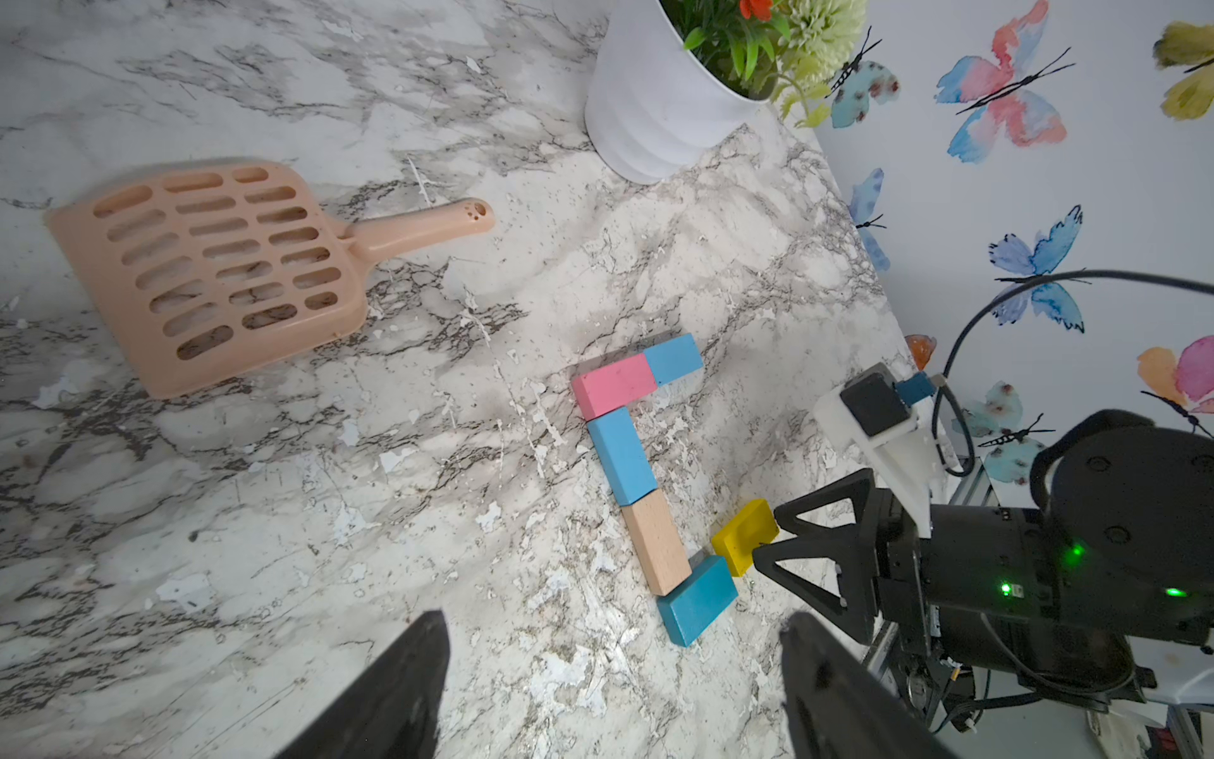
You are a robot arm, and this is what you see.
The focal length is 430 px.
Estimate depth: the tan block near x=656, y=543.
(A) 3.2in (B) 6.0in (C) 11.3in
(C)

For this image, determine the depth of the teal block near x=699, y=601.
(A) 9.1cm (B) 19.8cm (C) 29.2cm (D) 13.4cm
(C)

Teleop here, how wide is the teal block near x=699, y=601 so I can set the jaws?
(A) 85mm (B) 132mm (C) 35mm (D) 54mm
(C)

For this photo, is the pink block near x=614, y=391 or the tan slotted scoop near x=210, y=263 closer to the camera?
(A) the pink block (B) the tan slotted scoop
(B)

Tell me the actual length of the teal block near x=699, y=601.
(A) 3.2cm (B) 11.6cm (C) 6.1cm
(C)

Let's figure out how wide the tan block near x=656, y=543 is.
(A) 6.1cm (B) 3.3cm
(B)

